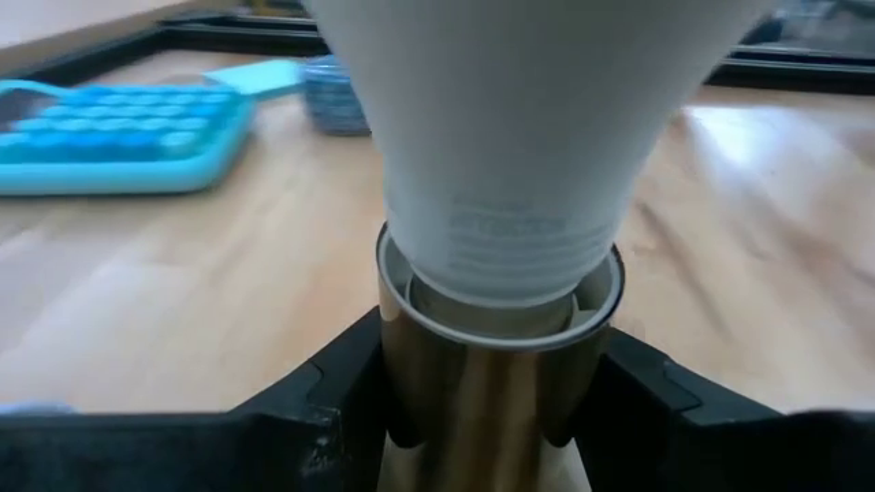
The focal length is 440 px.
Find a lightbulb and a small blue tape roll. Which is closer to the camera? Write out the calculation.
Lightbulb: pixel (521, 93), depth ~ 4.6 cm
Small blue tape roll: pixel (335, 111), depth ~ 27.9 cm
Compare the depths: 4.6 < 27.9
Closer: lightbulb
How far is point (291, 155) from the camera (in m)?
0.274
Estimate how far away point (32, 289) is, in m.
0.171
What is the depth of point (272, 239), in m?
0.201
